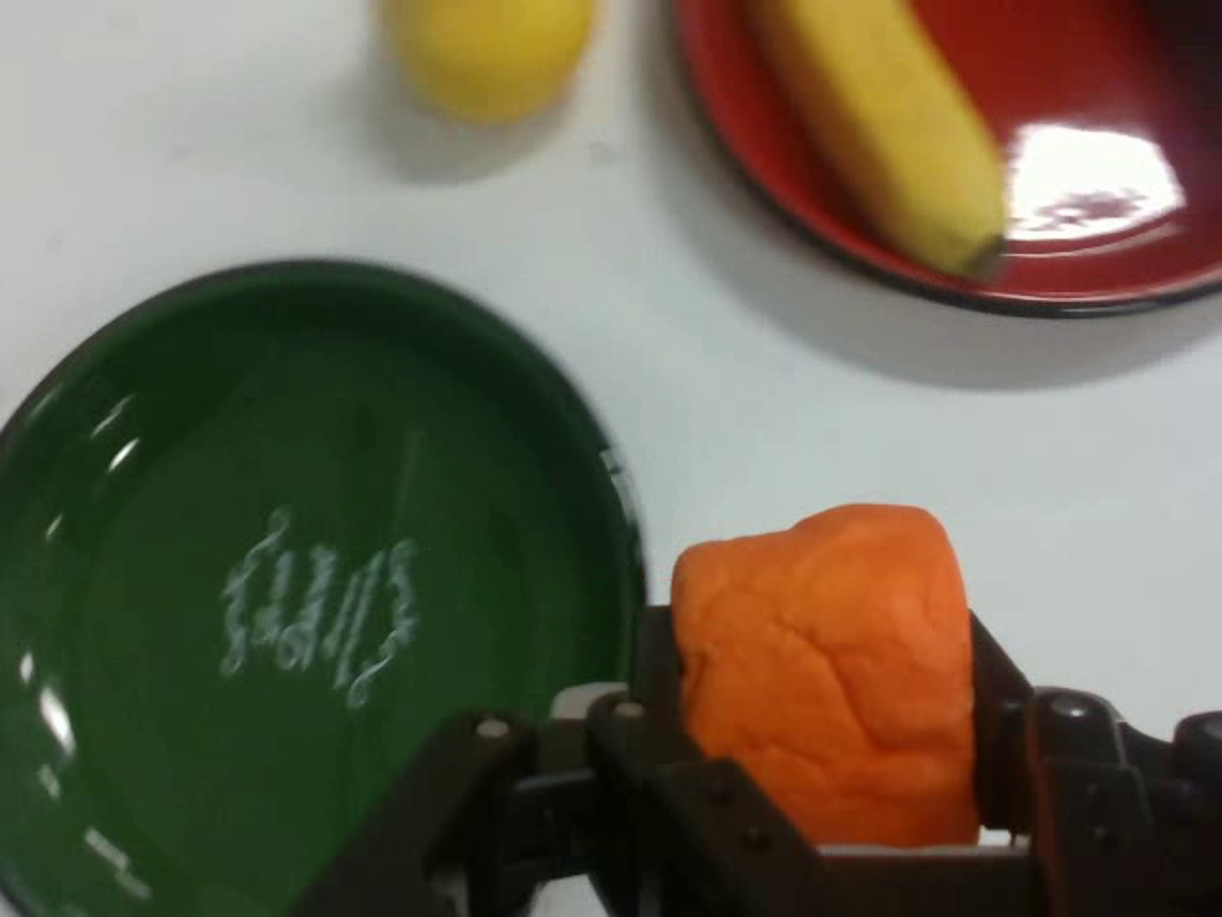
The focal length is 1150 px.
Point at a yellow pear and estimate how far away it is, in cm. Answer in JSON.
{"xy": [487, 50], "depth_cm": 35.2}
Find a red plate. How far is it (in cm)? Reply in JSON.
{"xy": [1108, 289], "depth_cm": 34.8}
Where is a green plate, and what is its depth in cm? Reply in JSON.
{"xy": [172, 572], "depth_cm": 36.9}
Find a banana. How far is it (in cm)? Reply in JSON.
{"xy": [881, 117], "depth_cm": 34.4}
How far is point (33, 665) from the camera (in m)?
0.361
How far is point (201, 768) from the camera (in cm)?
35.5
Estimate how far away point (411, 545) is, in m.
0.365
